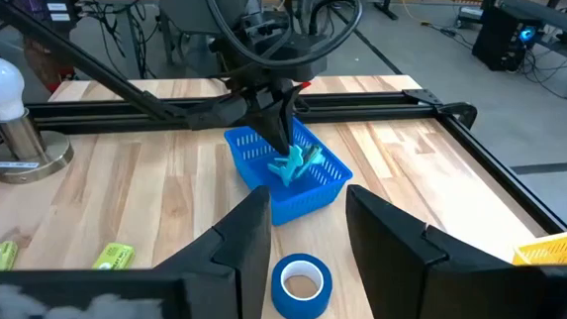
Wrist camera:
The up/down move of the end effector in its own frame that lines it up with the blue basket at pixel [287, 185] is 15 centimeters down.
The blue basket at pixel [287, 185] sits 33 centimeters from the gripper's fingertips.
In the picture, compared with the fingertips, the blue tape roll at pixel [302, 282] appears lower.
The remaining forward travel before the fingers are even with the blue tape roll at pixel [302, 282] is 17 centimeters.
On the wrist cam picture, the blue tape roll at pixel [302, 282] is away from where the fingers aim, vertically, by 20 centimeters down.
